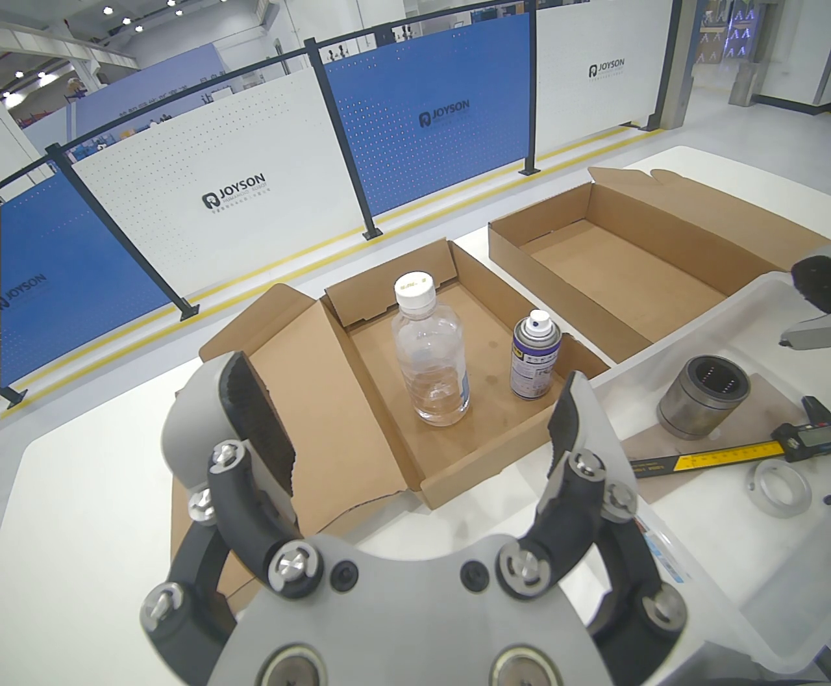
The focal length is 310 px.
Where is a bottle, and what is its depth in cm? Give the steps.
Position in the image: (431, 349)
Edges: (397, 354), (463, 343)
Apparent size = √((463 - 397)² + (354 - 343)²) = 67 px
Physical size ≈ 5.8 cm
Depth = focal length · physical size / apparent size = 310 · 5.8 / 67 = 26.8 cm
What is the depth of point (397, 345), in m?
0.272
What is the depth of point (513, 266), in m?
0.475
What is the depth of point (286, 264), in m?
2.348
